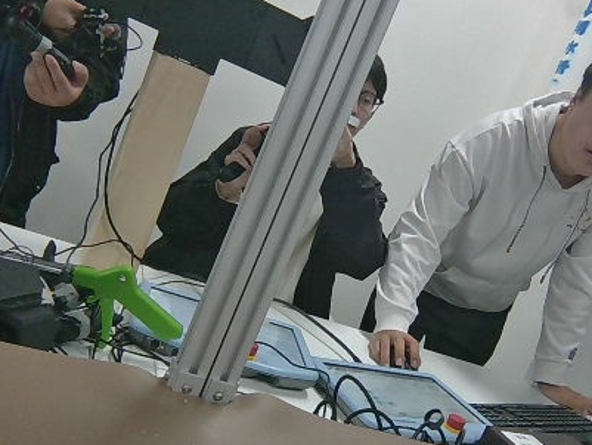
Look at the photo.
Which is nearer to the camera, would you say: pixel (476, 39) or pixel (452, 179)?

Pixel (452, 179).

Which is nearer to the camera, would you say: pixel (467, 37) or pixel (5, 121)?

Pixel (5, 121).

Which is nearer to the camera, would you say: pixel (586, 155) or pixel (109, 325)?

Pixel (109, 325).

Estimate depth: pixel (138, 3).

1.13 m.

